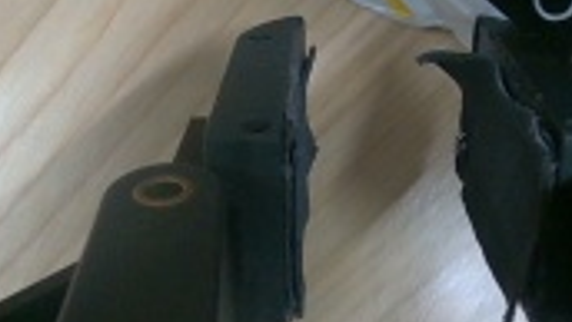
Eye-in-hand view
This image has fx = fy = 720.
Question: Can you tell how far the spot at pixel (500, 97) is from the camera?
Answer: 3.4 in

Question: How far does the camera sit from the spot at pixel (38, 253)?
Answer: 4.9 in

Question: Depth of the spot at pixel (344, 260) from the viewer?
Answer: 5.0 in

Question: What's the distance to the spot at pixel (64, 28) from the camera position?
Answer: 5.0 in

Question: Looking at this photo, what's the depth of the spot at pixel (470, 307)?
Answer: 5.0 in

